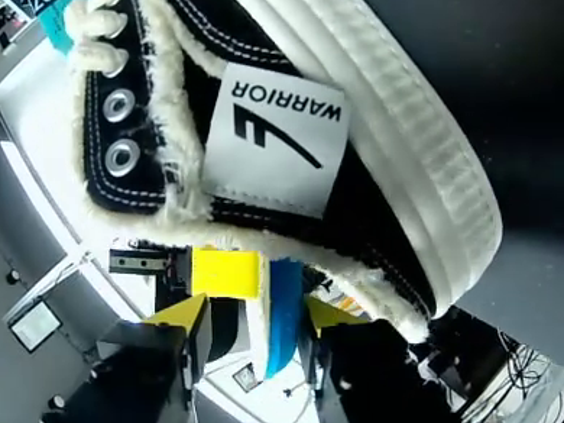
what is distance of the shoe at <287, 129> to the camera
A: 0.080 m
B: 0.039 m
C: 0.019 m

A

How far does the insole at <284, 316> lie from the point of view of this shot?
A: 0.067 m
B: 0.098 m

B

Which one is closer up, the point at <33, 309> or the point at <411, 165>?
A: the point at <411, 165>
B: the point at <33, 309>

A

Need depth of the point at <411, 96> from the camera.
A: 0.084 m
B: 0.146 m
C: 0.048 m
D: 0.028 m

A

Work out how far the point at <33, 309> is from the shoe at <287, 129>.
A: 0.905 m
B: 1.886 m
C: 0.435 m

B

